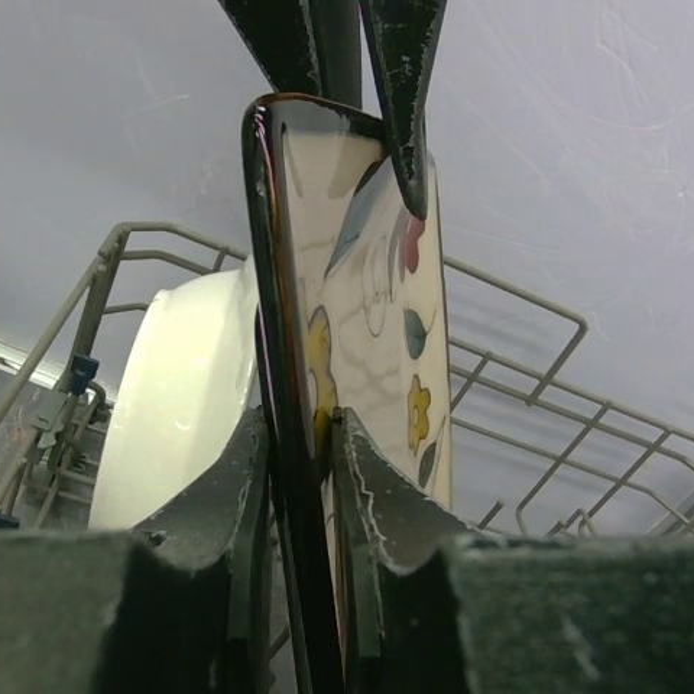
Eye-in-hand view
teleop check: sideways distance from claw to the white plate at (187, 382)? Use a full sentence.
I need to move sideways to line up with the white plate, and the move is 41 mm left.
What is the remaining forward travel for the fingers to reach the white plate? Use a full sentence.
The gripper's remaining advance to be level with the white plate is 43 mm.
